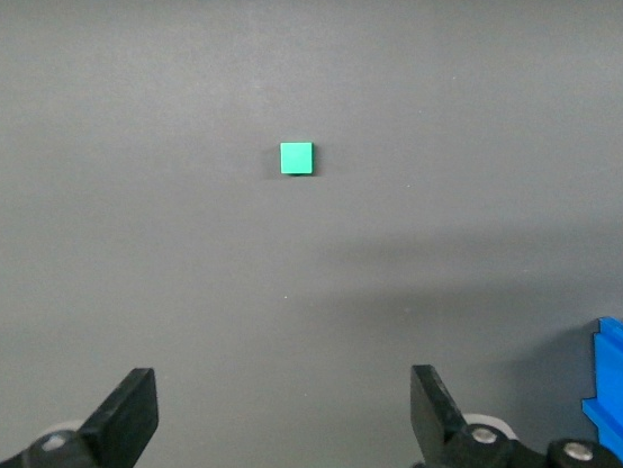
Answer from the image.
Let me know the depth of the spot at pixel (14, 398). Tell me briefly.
The estimated depth of the spot at pixel (14, 398) from the camera is 613 mm.
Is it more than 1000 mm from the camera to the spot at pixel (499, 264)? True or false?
False
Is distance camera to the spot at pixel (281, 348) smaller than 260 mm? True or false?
False
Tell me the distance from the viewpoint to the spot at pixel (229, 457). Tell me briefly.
The spot at pixel (229, 457) sits 620 mm from the camera.
